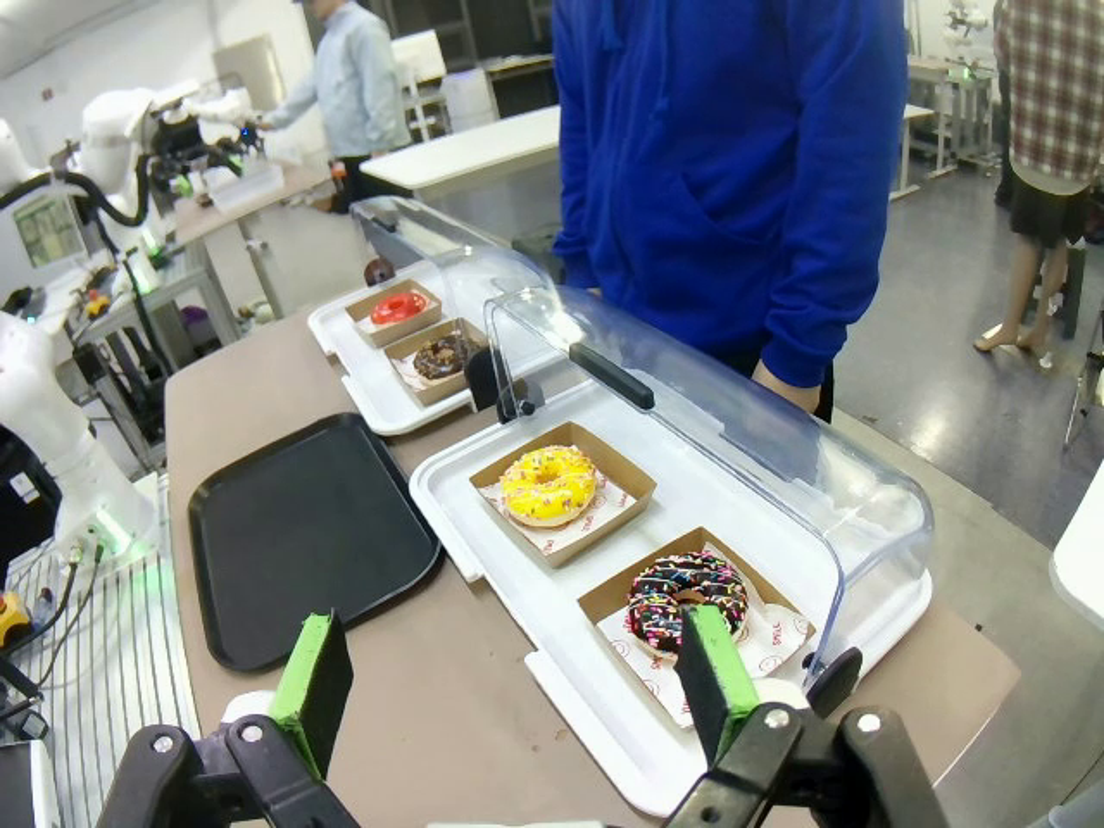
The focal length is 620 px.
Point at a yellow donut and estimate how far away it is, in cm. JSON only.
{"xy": [549, 483], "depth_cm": 59.2}
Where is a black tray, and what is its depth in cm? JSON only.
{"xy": [307, 526], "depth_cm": 65.0}
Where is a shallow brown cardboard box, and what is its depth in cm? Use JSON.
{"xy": [611, 464], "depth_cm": 60.9}
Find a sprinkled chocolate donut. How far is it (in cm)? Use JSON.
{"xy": [702, 578], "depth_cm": 46.8}
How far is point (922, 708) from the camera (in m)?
0.378
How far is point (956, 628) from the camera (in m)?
0.422
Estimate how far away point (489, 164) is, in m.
1.458
